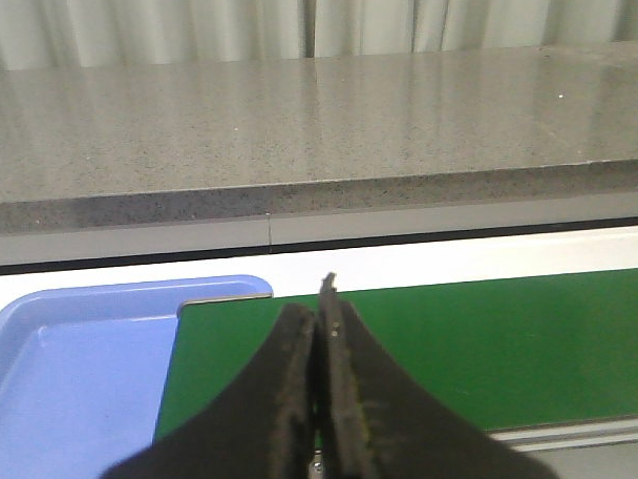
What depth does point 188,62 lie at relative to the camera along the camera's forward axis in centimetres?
111.8

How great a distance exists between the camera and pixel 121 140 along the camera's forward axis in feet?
2.335

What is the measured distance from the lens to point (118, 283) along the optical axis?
0.583 metres

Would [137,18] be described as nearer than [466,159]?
No

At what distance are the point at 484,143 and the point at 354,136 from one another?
0.172 metres

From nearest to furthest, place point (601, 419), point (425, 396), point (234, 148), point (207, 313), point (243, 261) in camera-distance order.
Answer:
point (425, 396)
point (601, 419)
point (207, 313)
point (243, 261)
point (234, 148)

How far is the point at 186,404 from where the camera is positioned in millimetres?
354

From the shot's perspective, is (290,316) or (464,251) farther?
(464,251)

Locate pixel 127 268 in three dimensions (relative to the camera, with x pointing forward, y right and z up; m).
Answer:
(0.610, -0.226, -0.034)

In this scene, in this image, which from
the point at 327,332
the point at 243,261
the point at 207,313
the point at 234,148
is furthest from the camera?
the point at 234,148

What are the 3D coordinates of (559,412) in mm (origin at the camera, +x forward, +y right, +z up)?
(339, 154, -110)

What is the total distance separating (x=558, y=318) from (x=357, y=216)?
26.9cm

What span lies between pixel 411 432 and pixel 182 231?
0.568 meters

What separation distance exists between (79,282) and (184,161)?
186mm

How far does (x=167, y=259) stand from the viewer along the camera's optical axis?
0.627 m

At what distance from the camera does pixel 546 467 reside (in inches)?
2.45

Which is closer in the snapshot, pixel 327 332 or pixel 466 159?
pixel 327 332

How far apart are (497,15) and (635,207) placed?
2.320ft

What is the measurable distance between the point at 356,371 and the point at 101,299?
1.617 feet

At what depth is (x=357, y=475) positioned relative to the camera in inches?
2.48

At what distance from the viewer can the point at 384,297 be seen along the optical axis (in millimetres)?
443

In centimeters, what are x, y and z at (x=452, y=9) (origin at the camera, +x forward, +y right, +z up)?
(115.0, 30.2, 51.8)

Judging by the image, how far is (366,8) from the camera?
1.119 meters
